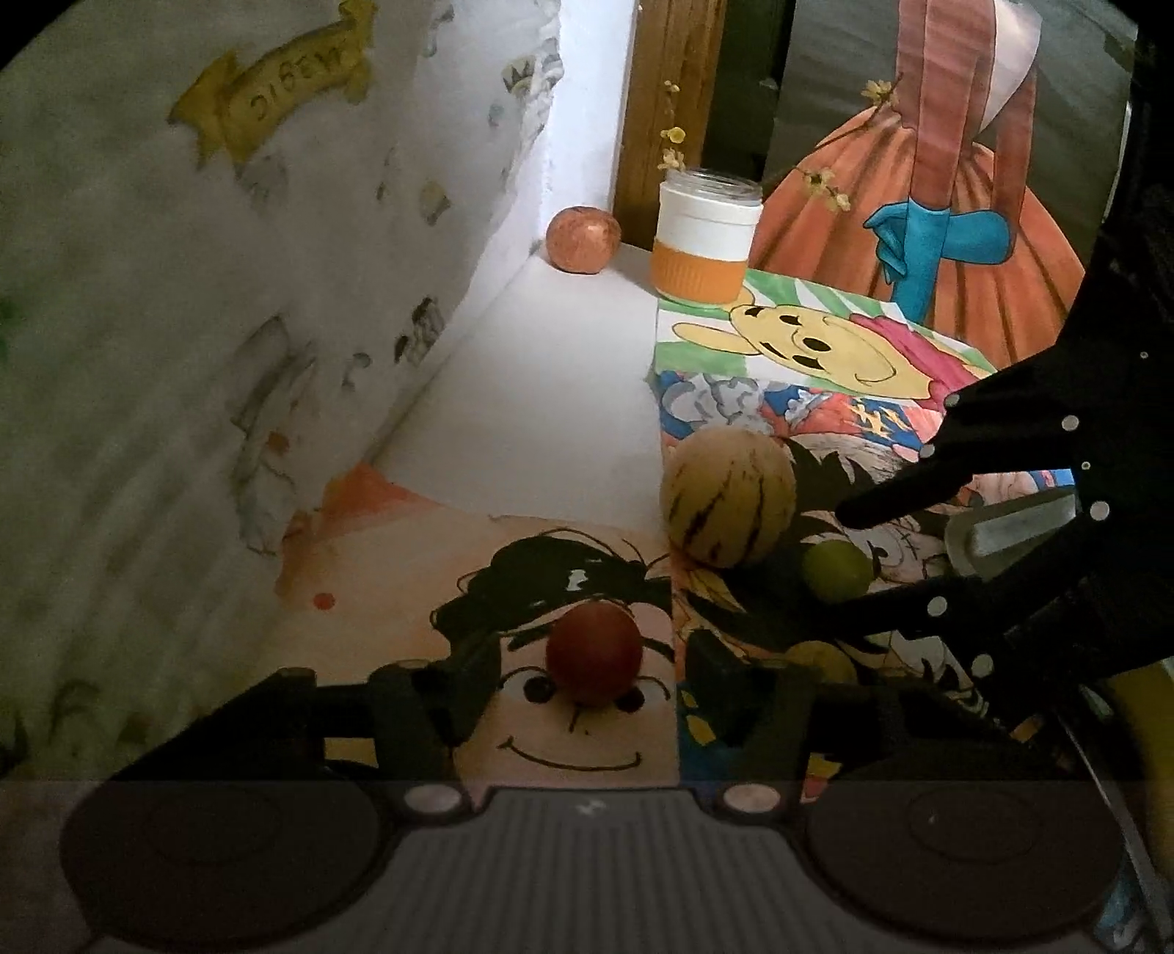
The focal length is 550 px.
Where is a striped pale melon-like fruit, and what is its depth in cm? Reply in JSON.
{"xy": [728, 498], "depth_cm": 18.5}
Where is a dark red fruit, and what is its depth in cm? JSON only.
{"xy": [595, 654], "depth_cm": 15.0}
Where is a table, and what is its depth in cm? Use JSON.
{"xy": [544, 381], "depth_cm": 30.0}
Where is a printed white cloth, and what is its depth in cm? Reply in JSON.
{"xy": [221, 293], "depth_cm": 7.9}
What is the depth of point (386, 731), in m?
0.081
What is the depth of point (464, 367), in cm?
29.6
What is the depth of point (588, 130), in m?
0.418
